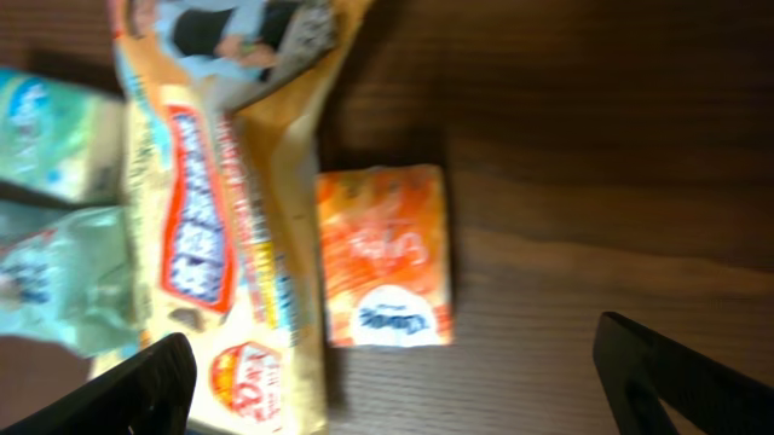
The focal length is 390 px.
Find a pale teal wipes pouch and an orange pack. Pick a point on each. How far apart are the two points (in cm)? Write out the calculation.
Pale teal wipes pouch: pixel (65, 270), depth ≈ 16.6 cm
Orange pack: pixel (380, 203), depth ≈ 15.6 cm
Offset across the image ≈ 13.8 cm
Depth offset = 16.6 - 15.6 = 1.0 cm
Straight-line distance = √(offset across the image² + depth offset²) = √(13.8² + 1.0²) = 13.8 cm
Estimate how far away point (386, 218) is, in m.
0.156
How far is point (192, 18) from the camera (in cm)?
13.6
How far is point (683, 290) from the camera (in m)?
0.168
